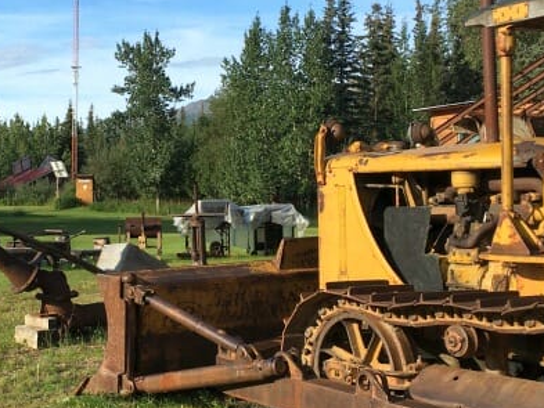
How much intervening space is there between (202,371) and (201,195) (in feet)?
156

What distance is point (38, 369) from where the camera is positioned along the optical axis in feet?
29.8

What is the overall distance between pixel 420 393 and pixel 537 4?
234 centimetres

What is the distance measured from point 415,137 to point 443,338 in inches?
78.7

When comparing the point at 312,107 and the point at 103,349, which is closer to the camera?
the point at 103,349

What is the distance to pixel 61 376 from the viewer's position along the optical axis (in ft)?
28.8

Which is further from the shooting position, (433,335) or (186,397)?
(186,397)

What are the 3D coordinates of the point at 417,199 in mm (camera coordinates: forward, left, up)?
(7341, -1041, 27)

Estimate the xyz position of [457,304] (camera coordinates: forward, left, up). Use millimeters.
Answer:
(5748, -1040, -578)

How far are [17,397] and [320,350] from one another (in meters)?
2.77

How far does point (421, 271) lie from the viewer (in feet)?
22.9

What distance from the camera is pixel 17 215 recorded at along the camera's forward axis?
50416mm

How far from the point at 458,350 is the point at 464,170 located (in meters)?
1.49

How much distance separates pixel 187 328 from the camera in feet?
24.8

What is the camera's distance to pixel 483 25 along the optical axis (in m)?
6.16

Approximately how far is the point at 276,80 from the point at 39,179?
30174 millimetres

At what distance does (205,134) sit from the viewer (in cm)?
6607

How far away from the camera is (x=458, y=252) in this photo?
6577mm

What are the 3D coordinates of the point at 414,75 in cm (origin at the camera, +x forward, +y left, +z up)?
(5248, -727, 666)

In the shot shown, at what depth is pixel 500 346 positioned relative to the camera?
606cm

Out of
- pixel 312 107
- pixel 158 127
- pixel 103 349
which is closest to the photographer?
pixel 103 349

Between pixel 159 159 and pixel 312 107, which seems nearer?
pixel 312 107

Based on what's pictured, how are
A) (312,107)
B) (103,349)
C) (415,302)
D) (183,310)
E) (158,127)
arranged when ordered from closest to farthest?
(415,302) → (183,310) → (103,349) → (312,107) → (158,127)
